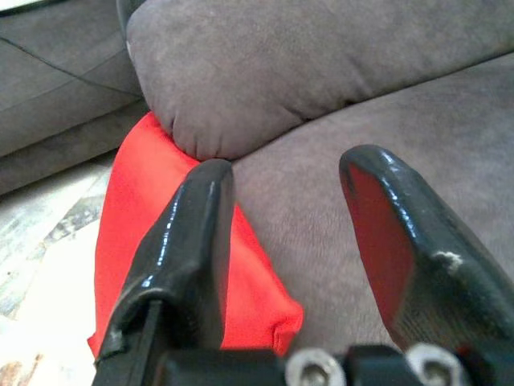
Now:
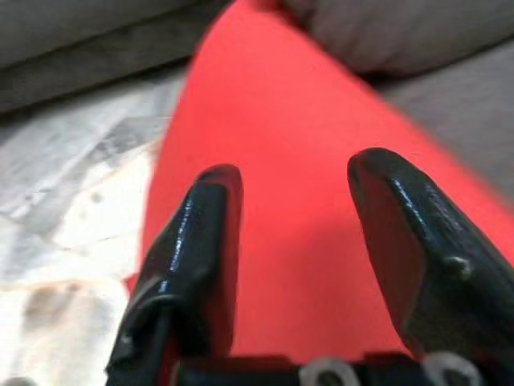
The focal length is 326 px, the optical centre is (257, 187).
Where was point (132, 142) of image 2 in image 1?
[89, 219]
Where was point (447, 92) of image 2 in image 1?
[242, 170]
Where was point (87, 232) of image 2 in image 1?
[51, 302]
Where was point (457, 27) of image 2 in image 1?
[243, 136]
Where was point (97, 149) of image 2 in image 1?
[57, 229]
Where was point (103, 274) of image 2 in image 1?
[66, 337]
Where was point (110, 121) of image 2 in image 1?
[67, 203]
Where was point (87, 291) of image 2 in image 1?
[52, 355]
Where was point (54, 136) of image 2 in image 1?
[15, 223]
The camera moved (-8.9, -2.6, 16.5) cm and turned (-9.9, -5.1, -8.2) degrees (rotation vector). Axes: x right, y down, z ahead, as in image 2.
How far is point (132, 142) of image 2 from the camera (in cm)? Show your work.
In image 1: (89, 219)
Lens distortion: small
Without the rotation = (89, 219) rotated by (9.9, 5.1, 8.2) degrees = (125, 141)
Disparity in x = 125 − 132 = -7 px, too small to triangulate
Depth ≈ 81.9 cm
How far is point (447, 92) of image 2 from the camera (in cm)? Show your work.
In image 1: (242, 170)
Lens distortion: small
Without the rotation = (242, 170) rotated by (9.9, 5.1, 8.2) degrees = (278, 113)
Disparity in x = 278 − 447 = -169 px
Pixels from centre = 278 − 257 = 21 px
Depth = (focal length × move right − pixels from centre × move ahead) ÷ disparity = (326 × (-8.9) − 21 × 16.5) ÷ (-169) = (-2901.4 − 346.5) ÷ (-169) = -3247.9 ÷ (-169) = 19.2 cm
